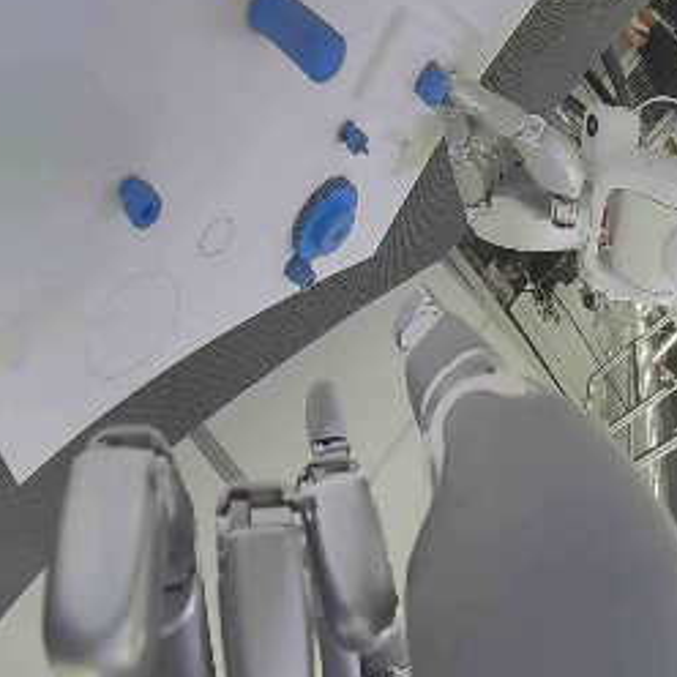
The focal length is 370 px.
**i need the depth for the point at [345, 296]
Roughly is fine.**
It's about 51 centimetres away.

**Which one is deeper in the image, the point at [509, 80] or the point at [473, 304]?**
My answer is the point at [473, 304].

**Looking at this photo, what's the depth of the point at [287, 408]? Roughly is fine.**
That's 119 centimetres.

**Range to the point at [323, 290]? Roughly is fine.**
It's 44 centimetres away.

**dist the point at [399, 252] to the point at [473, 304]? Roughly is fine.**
81 centimetres

